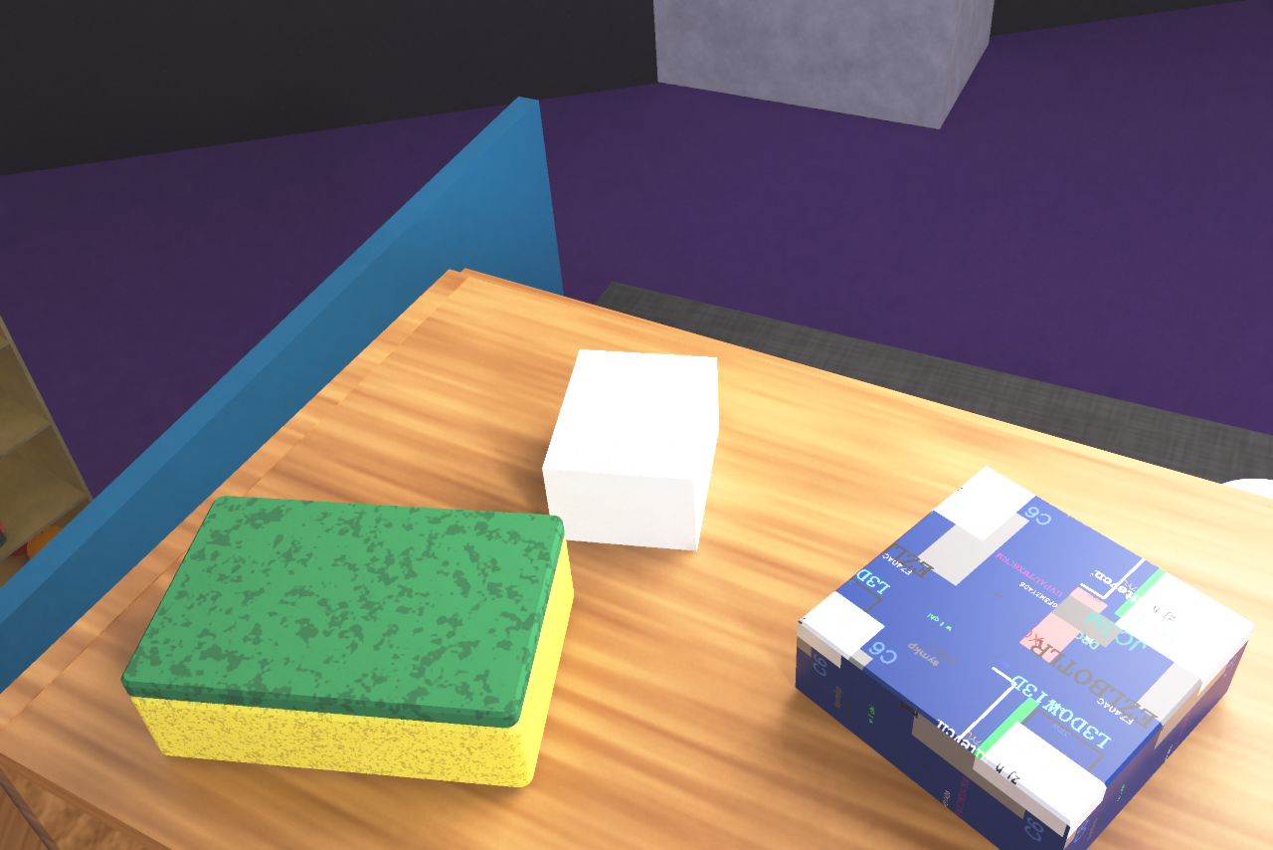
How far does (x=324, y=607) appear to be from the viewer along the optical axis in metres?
0.316

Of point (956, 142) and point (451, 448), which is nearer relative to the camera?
point (451, 448)

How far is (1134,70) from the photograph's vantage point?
10.613ft

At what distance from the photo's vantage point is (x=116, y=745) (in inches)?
12.92

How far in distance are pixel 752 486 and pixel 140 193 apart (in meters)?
3.047

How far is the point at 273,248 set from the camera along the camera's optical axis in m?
2.888

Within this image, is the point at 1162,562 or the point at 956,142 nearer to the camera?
the point at 1162,562

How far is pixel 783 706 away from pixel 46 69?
126.97 inches

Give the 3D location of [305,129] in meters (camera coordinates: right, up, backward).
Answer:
(-0.849, 0.757, -3.266)

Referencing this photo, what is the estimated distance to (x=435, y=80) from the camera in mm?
3236

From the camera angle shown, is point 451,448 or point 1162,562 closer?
point 1162,562

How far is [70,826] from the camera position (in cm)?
36.7

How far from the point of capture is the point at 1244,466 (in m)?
0.943

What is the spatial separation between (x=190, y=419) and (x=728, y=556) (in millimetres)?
541

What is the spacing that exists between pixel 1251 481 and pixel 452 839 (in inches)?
23.50

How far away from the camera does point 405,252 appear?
3.135 ft

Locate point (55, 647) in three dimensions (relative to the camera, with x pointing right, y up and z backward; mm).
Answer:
(-161, -62, -353)
